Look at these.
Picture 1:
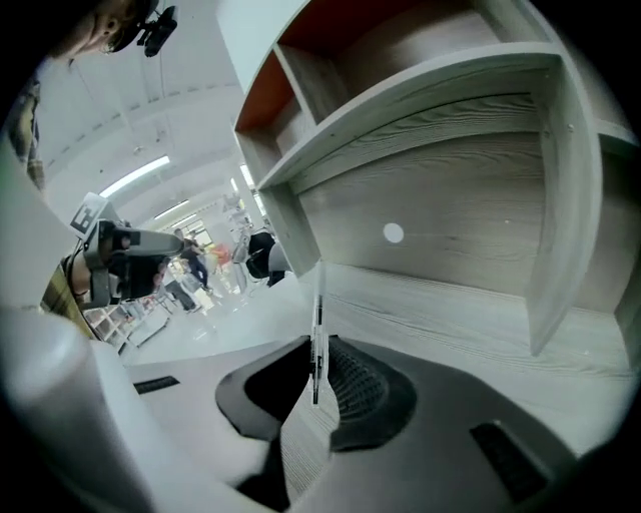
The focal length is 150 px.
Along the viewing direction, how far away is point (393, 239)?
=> Approximately 34.6 cm.
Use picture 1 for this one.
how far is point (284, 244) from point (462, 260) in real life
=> That's roughly 48.7 cm.
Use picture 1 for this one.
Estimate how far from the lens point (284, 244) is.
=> Around 50.4 cm.
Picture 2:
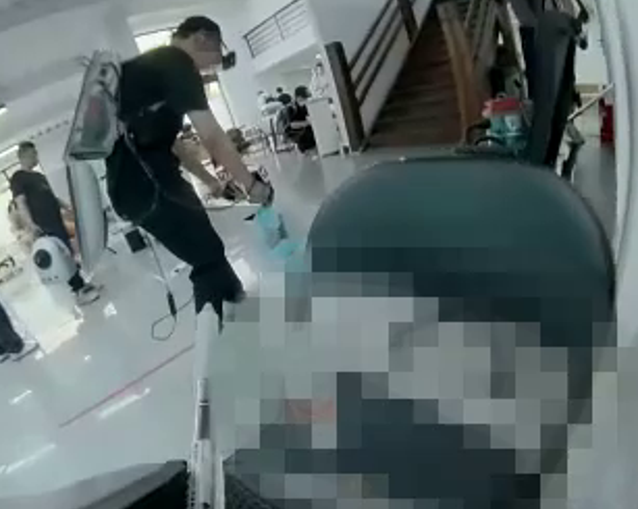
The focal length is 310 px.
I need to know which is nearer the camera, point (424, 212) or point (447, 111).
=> Point (424, 212), it seems.
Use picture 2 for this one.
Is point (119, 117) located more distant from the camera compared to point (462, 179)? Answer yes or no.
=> yes
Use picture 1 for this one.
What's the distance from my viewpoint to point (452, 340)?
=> 17.6 cm, roughly.
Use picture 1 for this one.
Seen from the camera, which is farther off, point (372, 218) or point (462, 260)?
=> Farther: point (372, 218)
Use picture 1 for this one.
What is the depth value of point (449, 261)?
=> 26.1 cm or so.
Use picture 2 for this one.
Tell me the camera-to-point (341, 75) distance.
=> That's 381.5 cm.
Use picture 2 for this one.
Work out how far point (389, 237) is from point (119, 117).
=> It comes to 107.0 cm.
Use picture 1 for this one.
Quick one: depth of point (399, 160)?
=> I'd say 23.8 cm.
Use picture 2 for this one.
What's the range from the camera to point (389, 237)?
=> Somewhere near 46.3 cm.
